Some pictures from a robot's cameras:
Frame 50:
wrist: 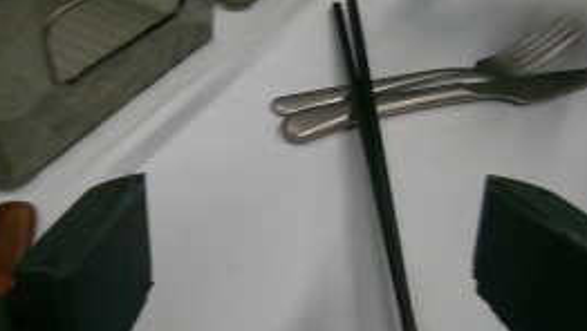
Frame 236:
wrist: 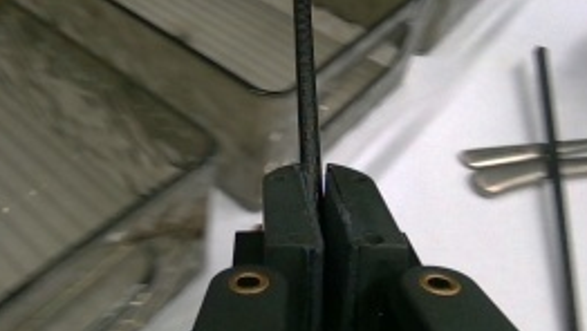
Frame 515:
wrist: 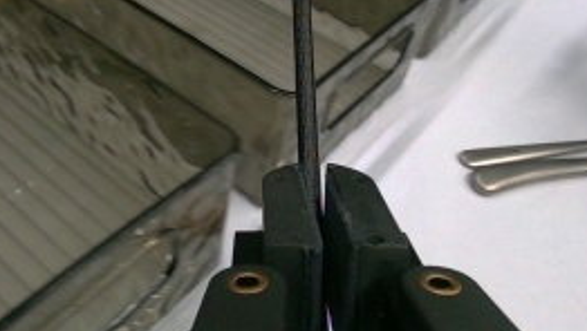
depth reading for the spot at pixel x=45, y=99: 25.4 cm
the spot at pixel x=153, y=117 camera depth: 19.8 cm
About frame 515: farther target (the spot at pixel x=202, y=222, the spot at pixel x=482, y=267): the spot at pixel x=482, y=267
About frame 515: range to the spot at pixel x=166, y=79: 23.0 cm
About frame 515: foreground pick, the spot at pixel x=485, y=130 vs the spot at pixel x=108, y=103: the spot at pixel x=108, y=103
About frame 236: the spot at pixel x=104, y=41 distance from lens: 23.0 cm
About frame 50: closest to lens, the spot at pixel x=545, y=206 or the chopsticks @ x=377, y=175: the spot at pixel x=545, y=206
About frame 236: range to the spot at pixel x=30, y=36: 20.7 cm
